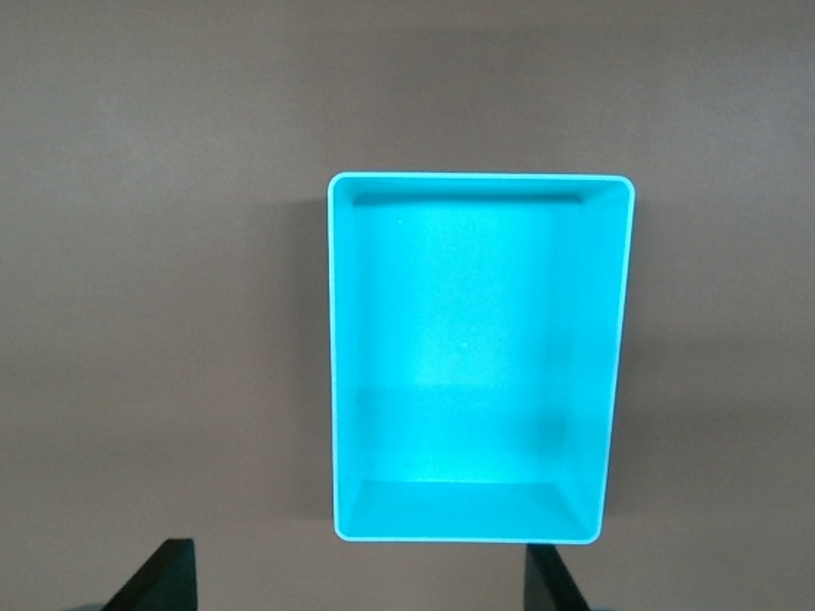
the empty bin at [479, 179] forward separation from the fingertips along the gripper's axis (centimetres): 29.2
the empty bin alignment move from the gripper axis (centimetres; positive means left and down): (-7.3, -16.0)
